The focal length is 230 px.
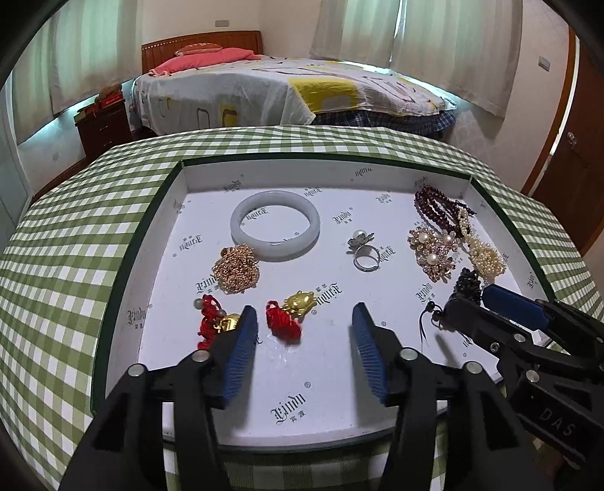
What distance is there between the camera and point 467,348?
122 millimetres

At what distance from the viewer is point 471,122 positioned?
1102 mm

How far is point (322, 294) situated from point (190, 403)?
106 millimetres

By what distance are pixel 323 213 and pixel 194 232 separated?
0.109 metres

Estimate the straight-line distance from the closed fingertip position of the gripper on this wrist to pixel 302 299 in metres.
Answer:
0.009

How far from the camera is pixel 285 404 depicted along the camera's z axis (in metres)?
0.100

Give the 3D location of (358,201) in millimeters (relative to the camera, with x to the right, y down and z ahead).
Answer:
(50, -48, 212)

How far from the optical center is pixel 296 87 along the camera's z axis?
382mm

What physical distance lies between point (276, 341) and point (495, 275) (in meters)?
0.190

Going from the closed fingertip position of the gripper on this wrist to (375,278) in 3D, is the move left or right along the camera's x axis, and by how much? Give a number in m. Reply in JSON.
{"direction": "right", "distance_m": 0.049}

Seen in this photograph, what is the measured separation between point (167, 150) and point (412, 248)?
336 mm

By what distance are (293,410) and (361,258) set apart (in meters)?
0.112

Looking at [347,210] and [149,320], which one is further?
[347,210]

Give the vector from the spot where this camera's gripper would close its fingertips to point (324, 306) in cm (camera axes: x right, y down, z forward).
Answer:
(1.2, -0.2, 0.9)

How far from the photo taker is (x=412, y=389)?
58mm

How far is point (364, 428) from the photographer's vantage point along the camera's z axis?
92mm

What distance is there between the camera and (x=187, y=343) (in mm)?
114

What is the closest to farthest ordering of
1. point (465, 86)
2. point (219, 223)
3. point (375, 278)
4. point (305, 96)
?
point (375, 278) < point (219, 223) < point (305, 96) < point (465, 86)

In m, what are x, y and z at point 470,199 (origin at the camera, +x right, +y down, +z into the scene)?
(0.205, -0.066, 0.231)

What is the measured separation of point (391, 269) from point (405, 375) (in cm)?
10.4

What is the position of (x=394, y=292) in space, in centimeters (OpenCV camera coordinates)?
(6.1, 2.7, 15.0)

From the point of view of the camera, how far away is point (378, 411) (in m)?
0.098

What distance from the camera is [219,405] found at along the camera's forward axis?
0.060m

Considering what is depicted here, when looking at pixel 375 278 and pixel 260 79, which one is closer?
pixel 375 278

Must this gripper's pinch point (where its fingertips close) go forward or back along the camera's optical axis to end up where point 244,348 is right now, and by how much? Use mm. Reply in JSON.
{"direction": "back", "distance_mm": 38}

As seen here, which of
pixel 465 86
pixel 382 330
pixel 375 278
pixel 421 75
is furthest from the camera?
pixel 421 75

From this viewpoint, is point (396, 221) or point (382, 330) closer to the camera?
point (382, 330)
